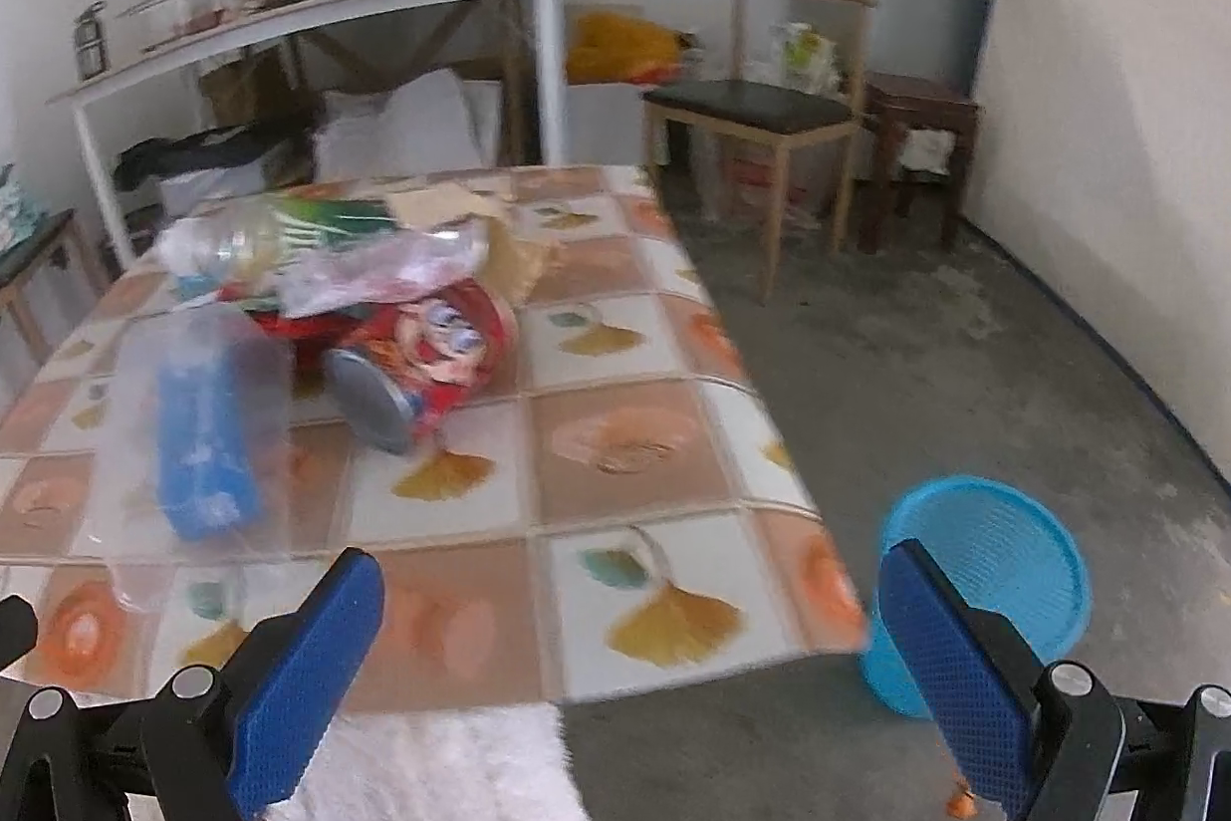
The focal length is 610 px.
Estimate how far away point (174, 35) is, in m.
0.982
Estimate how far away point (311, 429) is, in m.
0.326
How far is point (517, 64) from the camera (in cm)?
172.6
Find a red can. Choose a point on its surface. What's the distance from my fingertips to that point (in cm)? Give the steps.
Where the fingertips would meet: pixel (630, 553), depth ≈ 12.9 cm
Red can: pixel (414, 358), depth ≈ 28.3 cm
Ahead = object depth - fingertip depth = 28.3 - 12.9 = 15.4 cm
Right of the fingertips ≈ -10.2 cm
Down from the fingertips ≈ -4.9 cm
Distance = √(ahead² + right² + down²) = √(15.4² + (-10.2)² + (-4.9)²) = 19.1 cm
